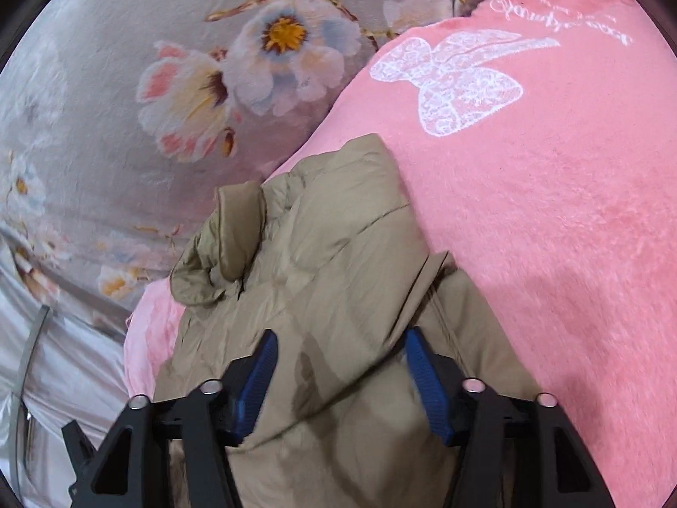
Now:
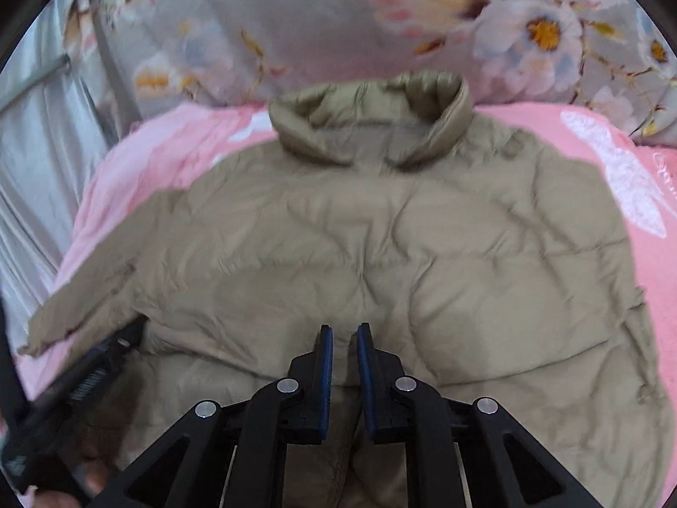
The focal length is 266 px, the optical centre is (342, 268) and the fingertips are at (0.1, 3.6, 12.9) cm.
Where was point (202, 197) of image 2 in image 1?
[176, 359]
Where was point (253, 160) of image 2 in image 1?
[191, 317]
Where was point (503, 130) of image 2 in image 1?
[280, 186]
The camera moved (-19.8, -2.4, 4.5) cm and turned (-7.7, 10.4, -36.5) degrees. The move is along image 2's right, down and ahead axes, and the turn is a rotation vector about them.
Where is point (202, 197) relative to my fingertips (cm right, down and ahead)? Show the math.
Same point in image 1: (176, 359)
Lens distortion: too large to triangulate
Depth by eye ≈ 26.5 cm
Right of the camera ≈ -15.9 cm
Down from the camera ≈ -8.0 cm
Offset = (right, down, depth) − fingertips = (-15.9, -8.0, 26.5) − (0.1, 3.6, 12.9) = (-16.0, -11.6, 13.6) cm
Is that point where the fingertips would close? no
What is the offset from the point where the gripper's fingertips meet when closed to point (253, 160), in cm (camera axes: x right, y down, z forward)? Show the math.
Same point in image 1: (191, 317)
Lens distortion: too large to triangulate
Depth by eye ≈ 29.1 cm
Right of the camera ≈ -10.8 cm
Down from the camera ≈ -13.1 cm
Offset = (right, down, depth) − fingertips = (-10.8, -13.1, 29.1) − (0.1, 3.6, 12.9) = (-10.9, -16.7, 16.2) cm
Is that point where the fingertips would close? no
